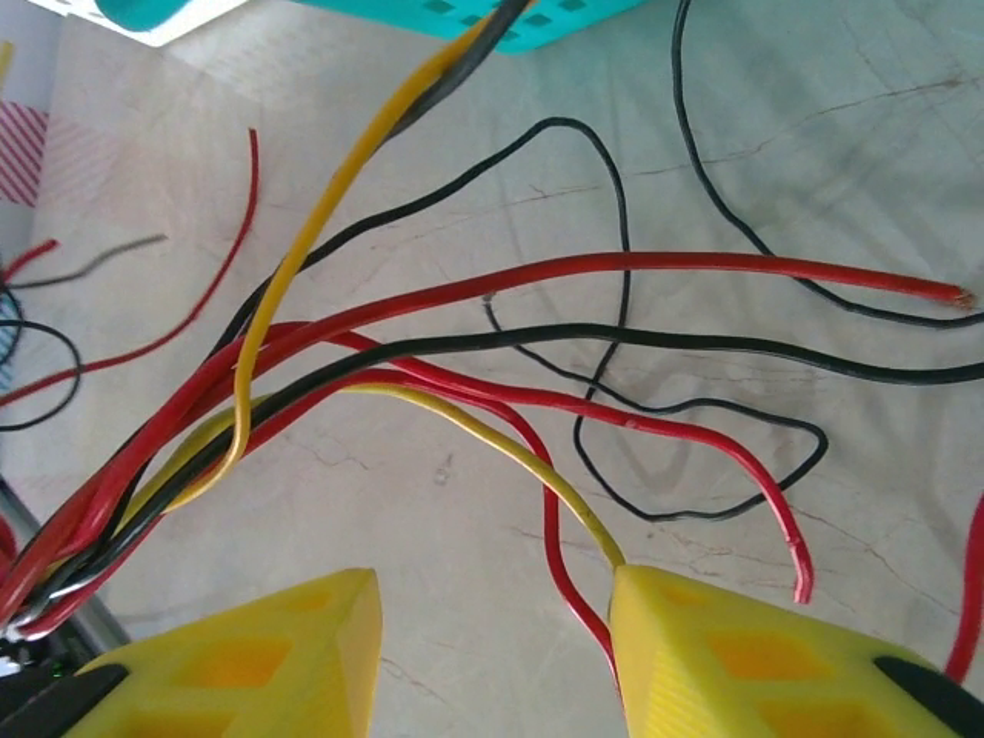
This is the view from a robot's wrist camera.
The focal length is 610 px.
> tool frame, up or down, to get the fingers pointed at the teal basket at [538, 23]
Up.
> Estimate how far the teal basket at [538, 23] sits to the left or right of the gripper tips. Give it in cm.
Right: 1.3 centimetres.
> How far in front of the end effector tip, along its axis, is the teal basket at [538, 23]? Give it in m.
0.119 metres.
